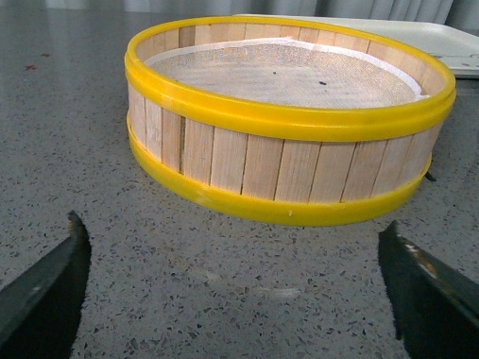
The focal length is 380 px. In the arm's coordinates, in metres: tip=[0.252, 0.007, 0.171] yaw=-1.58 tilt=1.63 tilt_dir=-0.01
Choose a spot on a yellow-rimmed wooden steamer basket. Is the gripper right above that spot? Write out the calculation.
Yellow-rimmed wooden steamer basket: at (250, 159)
Where the gripper would land: below the image
Offset right in the image ≈ 0.018 m
Offset up in the image ≈ 0.088 m
Image right, in the arm's axes = (cos(yaw), sin(yaw)) = (cos(-1.58), sin(-1.58)) = (-0.009, -1.000)
Image up, in the arm's axes = (-sin(yaw), cos(yaw)) = (1.000, -0.009)
Move = offset right · image right + offset up · image up = 0.018 · (-0.009, -1.000) + 0.088 · (1.000, -0.009) = (0.088, -0.019) m
Target = tip + move = (0.252, 0.007) + (0.088, -0.019) = (0.340, -0.012) m
Length of the move = √(0.088² + (-0.019)²) = 0.090 m
Lined up (within 0.02 m)? 0.090 ≥ 0.02, so no
